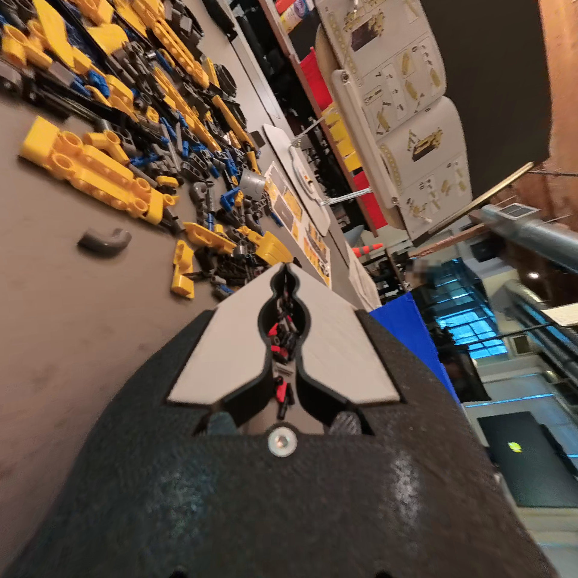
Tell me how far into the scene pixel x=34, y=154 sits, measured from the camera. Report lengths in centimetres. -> It's roughly 9.7 centimetres from the lens.
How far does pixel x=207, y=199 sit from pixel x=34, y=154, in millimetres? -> Estimated: 103 millimetres.
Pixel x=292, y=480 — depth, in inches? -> Pixel x=292, y=480 sits about 1.8 inches away.
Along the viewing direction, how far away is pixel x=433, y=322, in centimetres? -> Looks like 471.6 centimetres.
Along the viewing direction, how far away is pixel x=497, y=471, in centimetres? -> Its depth is about 422.0 centimetres.
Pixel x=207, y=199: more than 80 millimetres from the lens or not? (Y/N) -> Y
